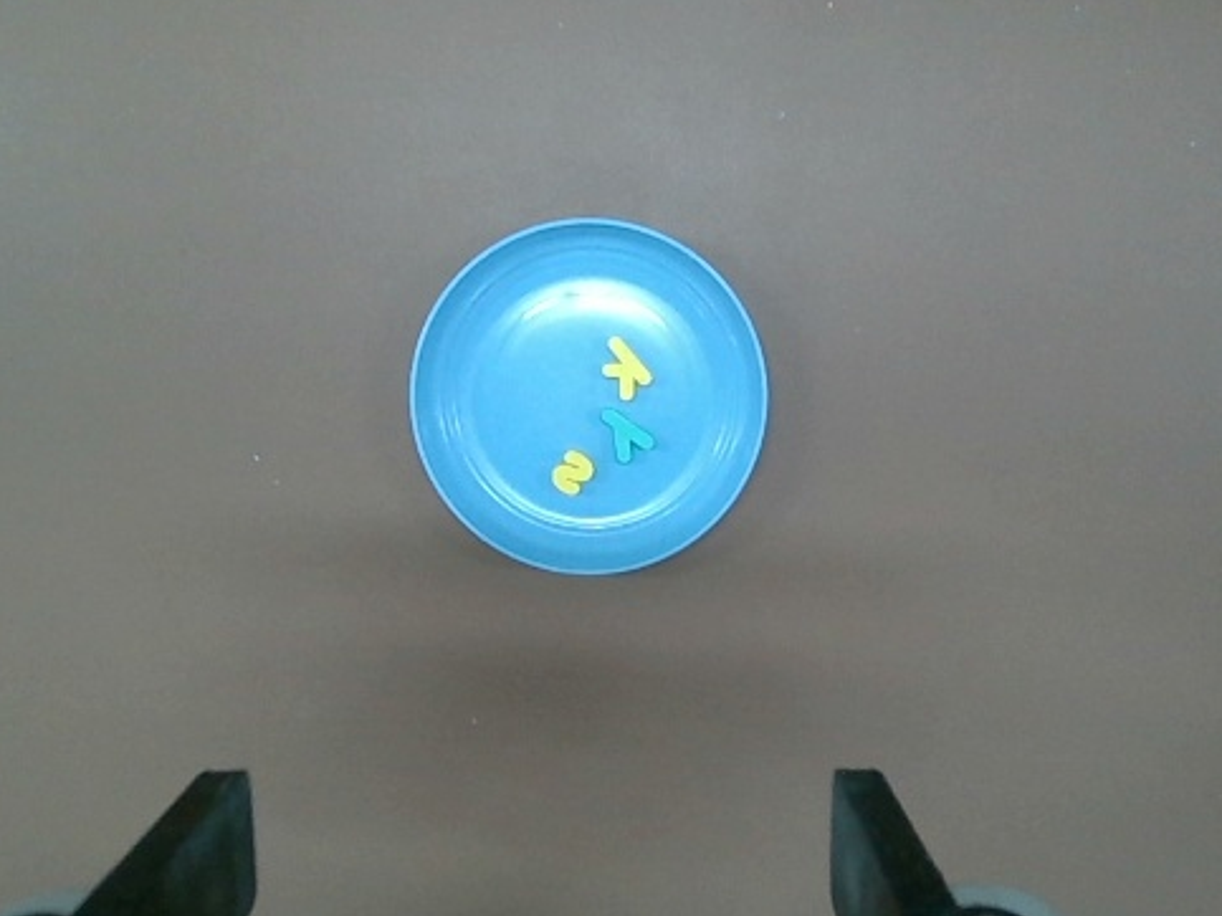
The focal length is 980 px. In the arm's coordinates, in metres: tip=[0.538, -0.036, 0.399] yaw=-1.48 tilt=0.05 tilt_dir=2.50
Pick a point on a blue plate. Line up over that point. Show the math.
Blue plate: at (590, 378)
Spot straight below the gripper: (615, 441)
Offset right in the image ≈ -0.014 m
Offset up in the image ≈ 0.036 m
Image right, in the arm's axes = (cos(yaw), sin(yaw)) = (cos(-1.48), sin(-1.48)) = (0.091, -0.996)
Image up, in the arm's axes = (-sin(yaw), cos(yaw)) = (0.996, 0.091)
Move = offset right × image right + offset up × image up = -0.014 × (0.091, -0.996) + 0.036 × (0.996, 0.091) = (0.035, 0.017) m
Target = tip + move = (0.538, -0.036) + (0.035, 0.017) = (0.573, -0.019) m
Length of the move = √(0.035² + 0.017²) = 0.039 m
Lined up already (within 0.02 m)? 0.039 ≥ 0.02, so no
